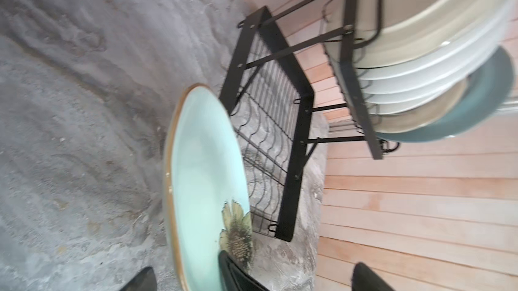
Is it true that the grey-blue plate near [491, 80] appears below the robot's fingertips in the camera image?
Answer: no
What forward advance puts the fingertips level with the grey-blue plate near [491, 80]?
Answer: 25.0 cm
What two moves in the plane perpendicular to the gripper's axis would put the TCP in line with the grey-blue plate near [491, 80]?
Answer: 35.0 cm to the right, then 4.9 cm up
